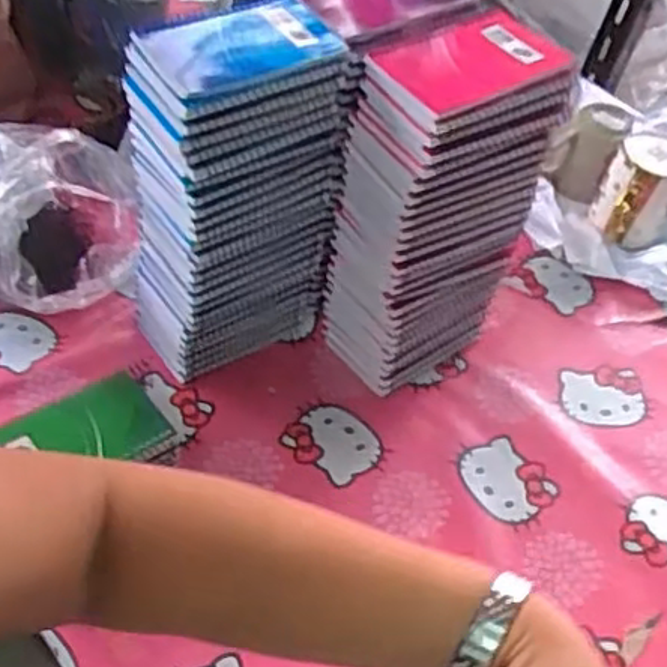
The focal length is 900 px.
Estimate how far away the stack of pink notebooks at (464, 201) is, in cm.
75.6
